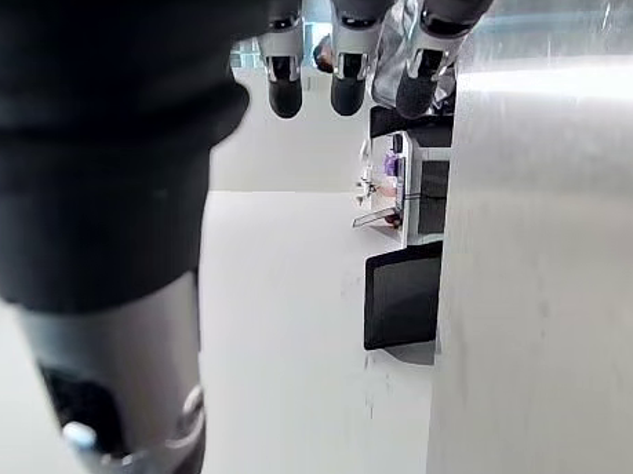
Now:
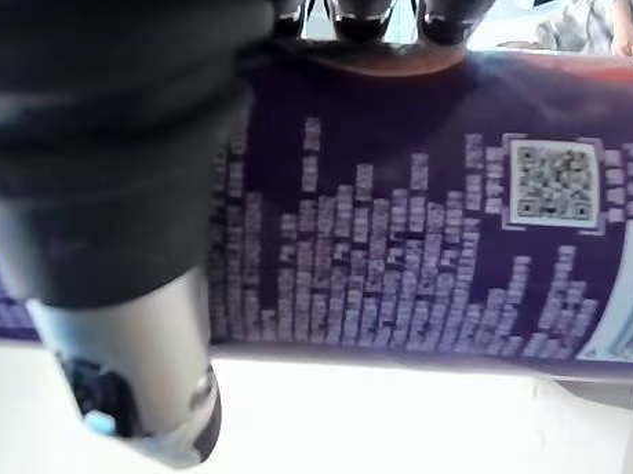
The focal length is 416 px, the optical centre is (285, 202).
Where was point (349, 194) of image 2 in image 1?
out of view
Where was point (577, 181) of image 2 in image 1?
out of view
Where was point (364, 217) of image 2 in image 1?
out of view
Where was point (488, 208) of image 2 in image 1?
out of view
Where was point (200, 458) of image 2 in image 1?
on the gripper
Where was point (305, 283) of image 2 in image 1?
out of view
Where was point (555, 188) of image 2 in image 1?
out of view
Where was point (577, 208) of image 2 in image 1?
out of view
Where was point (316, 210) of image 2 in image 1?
out of view
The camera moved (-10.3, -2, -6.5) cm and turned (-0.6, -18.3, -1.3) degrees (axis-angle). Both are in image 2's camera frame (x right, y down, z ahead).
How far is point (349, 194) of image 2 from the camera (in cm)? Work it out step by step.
Match in image 1: out of view, so can't triangulate
Depth by eye: about 7.7 cm
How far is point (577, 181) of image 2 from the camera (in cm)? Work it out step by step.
Match in image 1: out of view, so can't triangulate
Depth by eye: about 7.7 cm
